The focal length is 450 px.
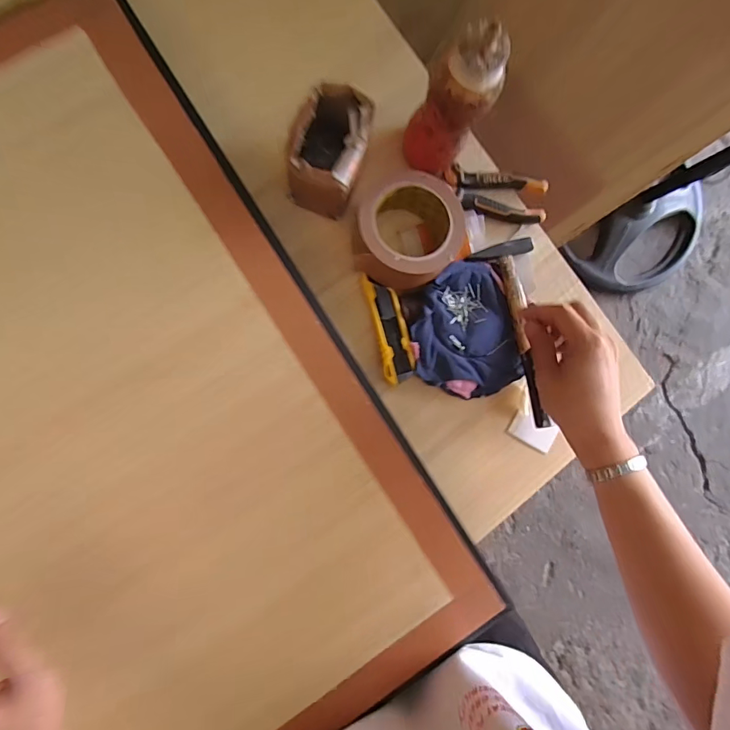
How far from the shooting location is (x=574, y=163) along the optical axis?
0.94 meters

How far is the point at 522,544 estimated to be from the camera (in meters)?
1.29

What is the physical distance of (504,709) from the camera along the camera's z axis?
34.0 cm

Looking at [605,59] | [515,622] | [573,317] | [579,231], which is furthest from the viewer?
[579,231]

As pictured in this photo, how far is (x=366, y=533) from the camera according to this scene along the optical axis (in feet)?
1.50

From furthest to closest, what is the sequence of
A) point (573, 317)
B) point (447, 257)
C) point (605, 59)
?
point (605, 59) > point (447, 257) > point (573, 317)

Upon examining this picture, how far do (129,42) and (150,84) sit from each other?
0.04m

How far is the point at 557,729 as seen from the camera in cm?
40.0

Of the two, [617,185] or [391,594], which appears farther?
[617,185]

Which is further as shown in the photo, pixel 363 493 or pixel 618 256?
pixel 618 256

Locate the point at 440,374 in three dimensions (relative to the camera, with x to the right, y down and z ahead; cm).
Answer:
(8.1, 1.1, 48.2)

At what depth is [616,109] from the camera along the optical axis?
0.84 m

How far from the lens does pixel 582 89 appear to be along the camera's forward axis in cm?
86.5

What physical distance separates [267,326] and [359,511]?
0.676 feet

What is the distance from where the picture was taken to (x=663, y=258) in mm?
1347

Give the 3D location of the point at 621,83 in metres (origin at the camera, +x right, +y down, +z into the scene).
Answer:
(0.465, -0.509, 0.818)

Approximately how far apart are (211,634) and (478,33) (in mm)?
568

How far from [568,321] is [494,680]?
1.139 feet

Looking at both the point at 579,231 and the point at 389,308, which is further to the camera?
the point at 579,231

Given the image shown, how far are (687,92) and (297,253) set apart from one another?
74.4cm

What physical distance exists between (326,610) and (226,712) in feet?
0.41

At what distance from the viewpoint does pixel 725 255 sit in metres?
1.38

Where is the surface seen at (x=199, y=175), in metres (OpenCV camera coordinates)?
(-0.156, -0.178, 0.424)
